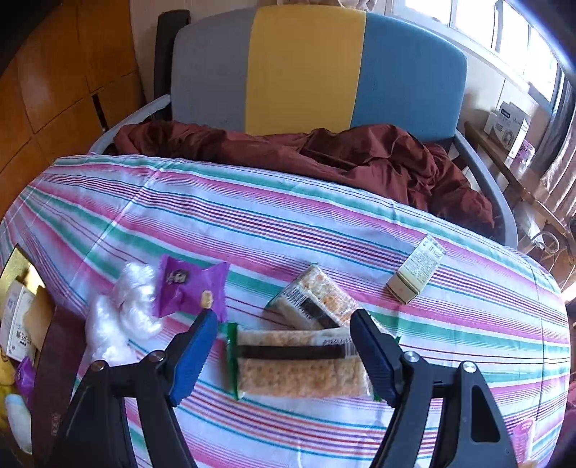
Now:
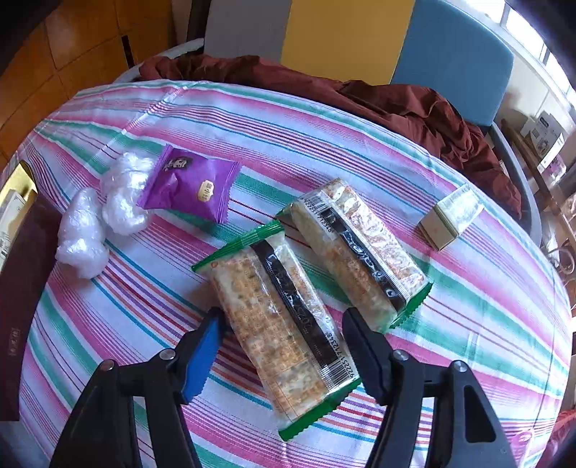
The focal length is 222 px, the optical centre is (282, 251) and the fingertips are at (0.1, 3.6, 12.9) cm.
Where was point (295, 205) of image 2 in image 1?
[279, 300]
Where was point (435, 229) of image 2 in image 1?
[400, 289]
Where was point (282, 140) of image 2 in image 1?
[259, 229]
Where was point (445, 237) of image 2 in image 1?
[410, 294]
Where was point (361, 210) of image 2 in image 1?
[333, 294]
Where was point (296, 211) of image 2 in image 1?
[280, 305]
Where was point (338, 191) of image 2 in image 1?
[312, 280]
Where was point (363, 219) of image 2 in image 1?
[336, 300]
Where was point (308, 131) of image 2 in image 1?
[280, 214]
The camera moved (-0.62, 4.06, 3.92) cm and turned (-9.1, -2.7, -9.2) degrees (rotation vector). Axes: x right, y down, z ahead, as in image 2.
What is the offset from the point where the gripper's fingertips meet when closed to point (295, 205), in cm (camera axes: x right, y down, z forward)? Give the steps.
Match in image 1: (279, 300)
Lens distortion: small
Corrected for the turn = (279, 300) rotated by (9.1, 2.7, 9.2) degrees = (285, 264)
Disparity in y = 264 - 205 = 59 px
Pixels from centre = 264 - 251 = 13 px
Depth = (focal length × move down - pixels from centre × move ahead) / disparity = (222 × 4.06 - 13 × 3.92) / 59 = (901.32 - 50.96) / 59 = 850.36 / 59 = 14.4 cm
Right of the camera = (x - centre x) × depth / focal length = (295 - 282) × 14.4 / 222 = 0.8 cm
Down from the camera = (y - centre y) × depth / focal length = (205 - 251) × 14.4 / 222 = -3.0 cm
From the fingertips = (right, down, depth) - fingertips = (0.8, -3.0, 14.4) - (0.1, 3.6, 12.9) = (0.7, -6.6, 1.5) cm
Would the fingertips close on that exact spot? no
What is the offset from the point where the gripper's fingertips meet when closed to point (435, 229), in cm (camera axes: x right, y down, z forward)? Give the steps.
Match in image 1: (400, 289)
Lens distortion: too large to triangulate
Depth ≈ 14.2 cm
Right of the camera ≈ 11.8 cm
Down from the camera ≈ -1.7 cm
From the fingertips = (right, down, depth) - fingertips = (11.8, -1.7, 14.2) - (0.1, 3.6, 12.9) = (11.7, -5.3, 1.3) cm
Would the fingertips close on that exact spot? no
